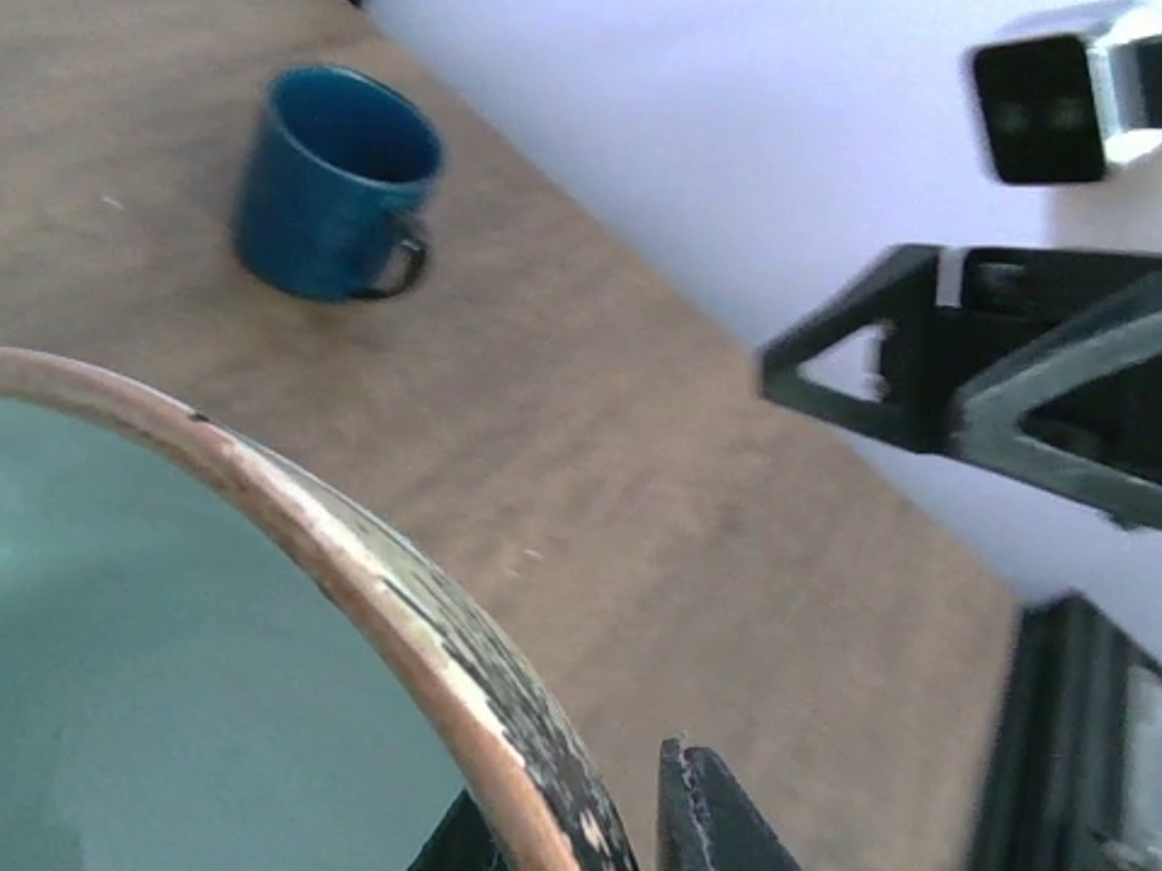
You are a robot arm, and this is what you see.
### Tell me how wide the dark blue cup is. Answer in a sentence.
From the image, the width of the dark blue cup is estimated at 8.4 cm.

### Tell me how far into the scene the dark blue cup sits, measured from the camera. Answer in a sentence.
The dark blue cup has a depth from the camera of 45.3 cm.

